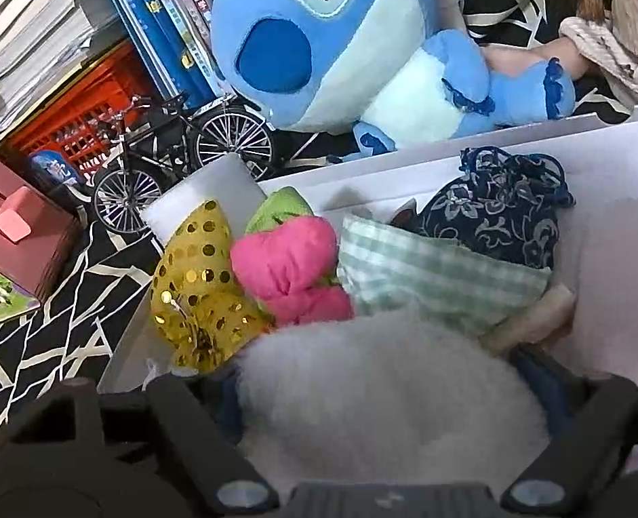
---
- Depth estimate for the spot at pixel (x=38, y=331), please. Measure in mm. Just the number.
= 407
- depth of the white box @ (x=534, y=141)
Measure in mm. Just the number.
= 234
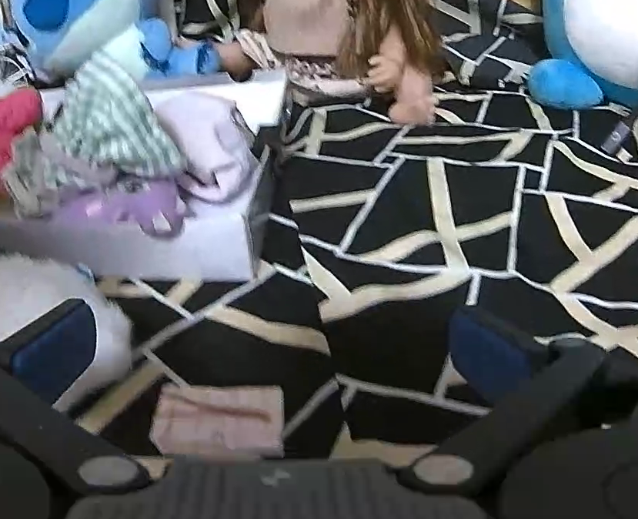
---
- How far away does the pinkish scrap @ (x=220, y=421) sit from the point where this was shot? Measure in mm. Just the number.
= 188
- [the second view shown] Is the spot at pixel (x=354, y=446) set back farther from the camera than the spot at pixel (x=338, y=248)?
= No
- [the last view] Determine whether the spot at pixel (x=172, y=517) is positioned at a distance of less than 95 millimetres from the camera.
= Yes
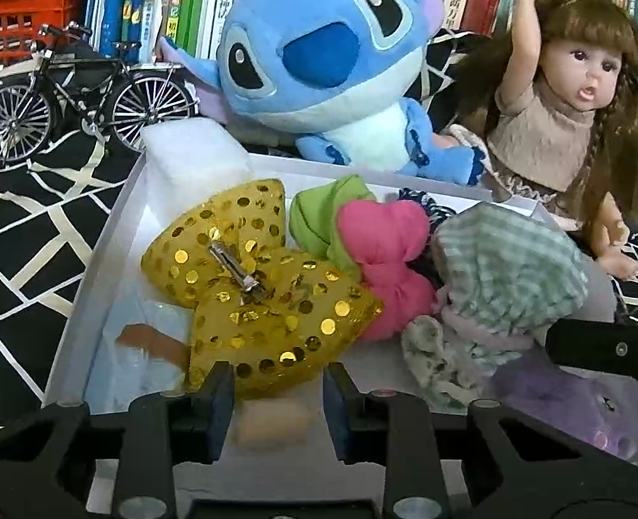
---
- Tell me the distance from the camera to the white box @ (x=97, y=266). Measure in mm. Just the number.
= 193
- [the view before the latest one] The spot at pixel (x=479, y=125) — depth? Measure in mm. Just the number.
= 400
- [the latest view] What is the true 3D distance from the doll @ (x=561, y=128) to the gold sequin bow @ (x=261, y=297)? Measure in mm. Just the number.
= 303
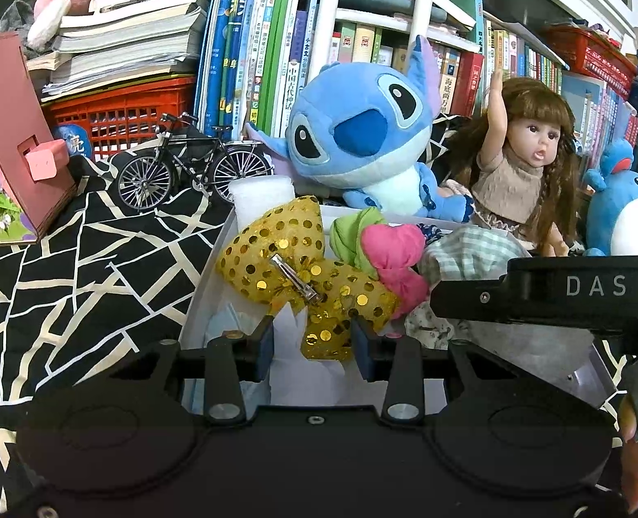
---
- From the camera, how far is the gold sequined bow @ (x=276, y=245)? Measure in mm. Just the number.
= 194
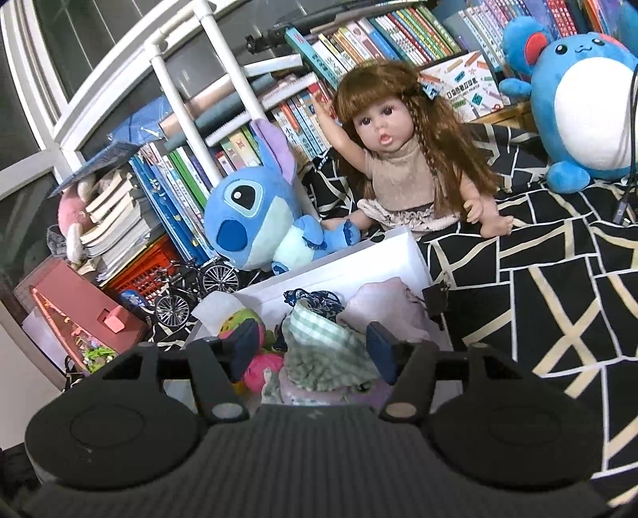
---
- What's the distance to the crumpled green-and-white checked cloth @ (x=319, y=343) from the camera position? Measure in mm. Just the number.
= 155
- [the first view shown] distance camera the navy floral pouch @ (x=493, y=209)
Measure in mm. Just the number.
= 210
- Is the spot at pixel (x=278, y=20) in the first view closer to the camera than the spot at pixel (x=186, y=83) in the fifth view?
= Yes
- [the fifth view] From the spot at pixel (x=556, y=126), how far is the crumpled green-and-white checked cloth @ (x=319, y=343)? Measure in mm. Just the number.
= 344
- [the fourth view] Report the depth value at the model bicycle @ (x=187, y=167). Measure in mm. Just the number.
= 310
